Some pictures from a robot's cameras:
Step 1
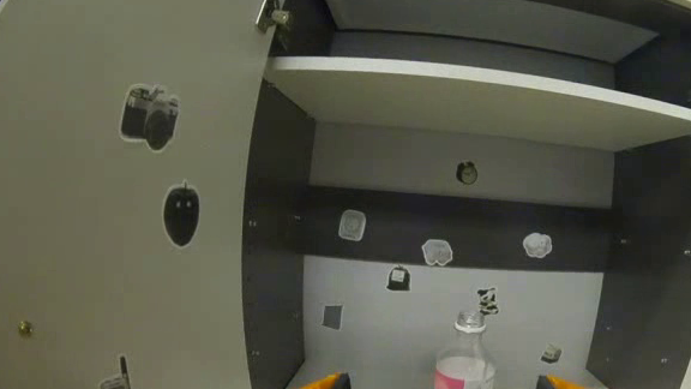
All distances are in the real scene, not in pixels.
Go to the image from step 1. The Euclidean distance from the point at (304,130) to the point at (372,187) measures 14.2 centimetres.
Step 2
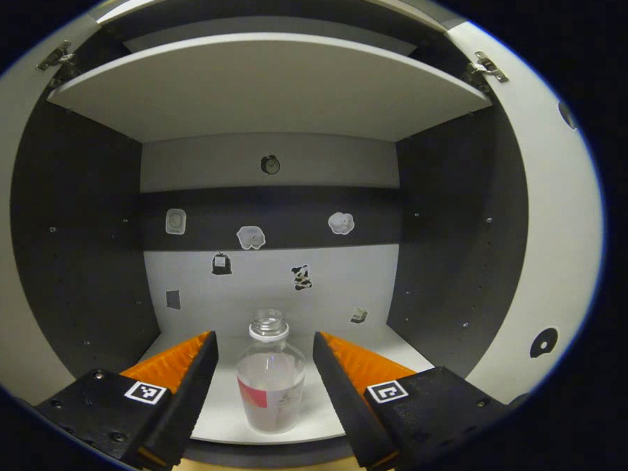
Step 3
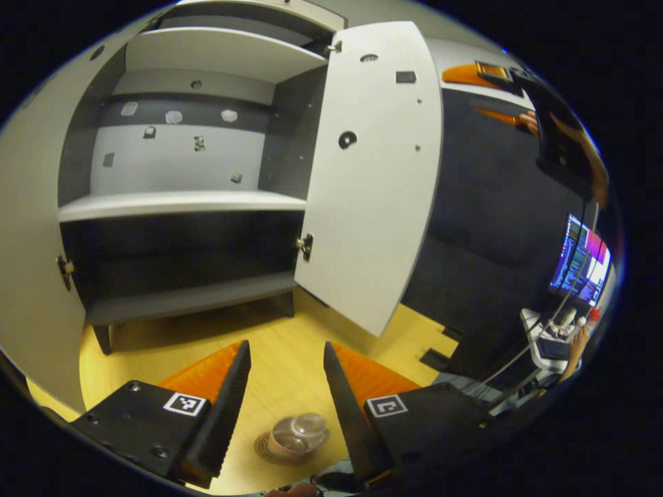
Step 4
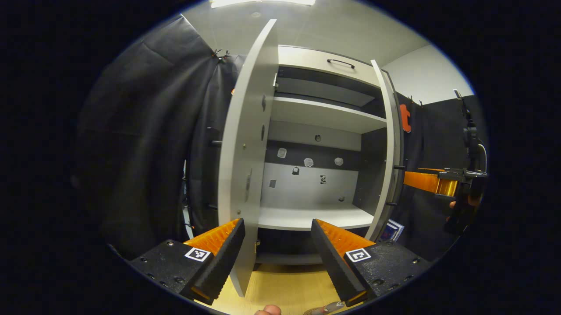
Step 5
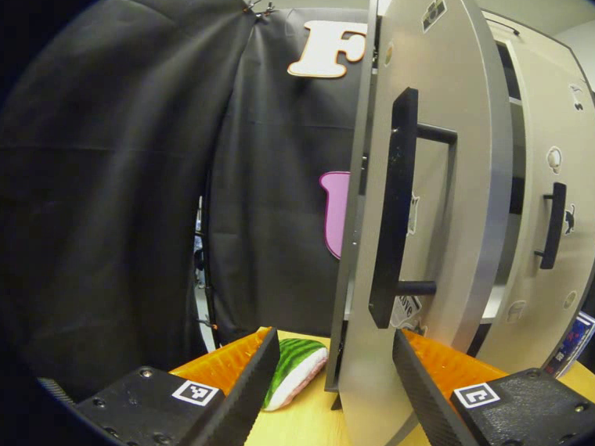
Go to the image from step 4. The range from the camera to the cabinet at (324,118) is 52.8 centimetres.
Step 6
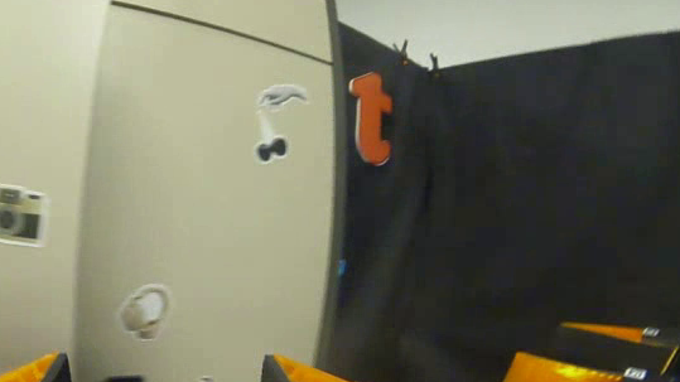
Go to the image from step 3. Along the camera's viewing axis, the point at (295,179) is 47.3 centimetres out.
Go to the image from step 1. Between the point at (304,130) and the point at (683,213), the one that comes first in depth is the point at (683,213).
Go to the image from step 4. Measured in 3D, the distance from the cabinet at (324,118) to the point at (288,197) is 44.7 centimetres.
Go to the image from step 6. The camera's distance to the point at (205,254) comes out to 30.1 centimetres.
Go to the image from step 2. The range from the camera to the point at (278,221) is 36.4 centimetres.
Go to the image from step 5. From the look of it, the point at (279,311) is 74.7 centimetres from the camera.
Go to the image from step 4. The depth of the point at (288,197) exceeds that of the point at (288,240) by 12.5 centimetres.
